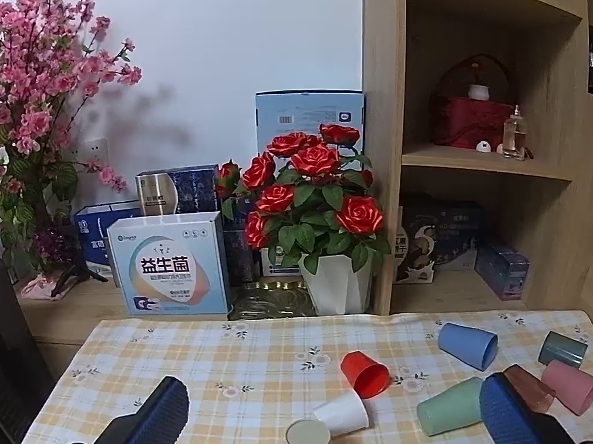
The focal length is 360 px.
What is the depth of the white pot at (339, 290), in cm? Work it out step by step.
True span ≈ 12.9 cm
Edge pixels: (306, 285), (370, 283)
Span in pixels = sqrt((370 - 306)^2 + (285 - 283)^2) = 64 px
Distance from the camera = focal length * true span / span in pixels = 360 * 12.9 / 64 = 72.6 cm
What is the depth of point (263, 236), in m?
0.636
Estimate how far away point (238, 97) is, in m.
0.847
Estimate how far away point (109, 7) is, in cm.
66.9
